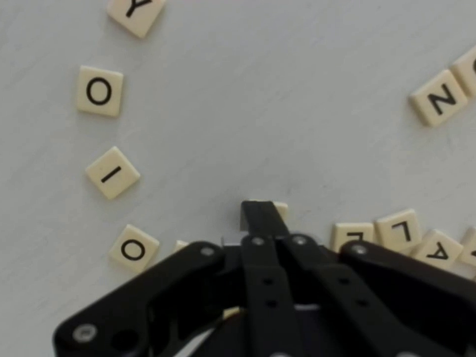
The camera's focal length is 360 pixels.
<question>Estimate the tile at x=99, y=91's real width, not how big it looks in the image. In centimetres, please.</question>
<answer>My estimate is 1.9 cm.</answer>
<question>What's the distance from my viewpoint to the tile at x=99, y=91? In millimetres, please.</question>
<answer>That's 157 mm.</answer>
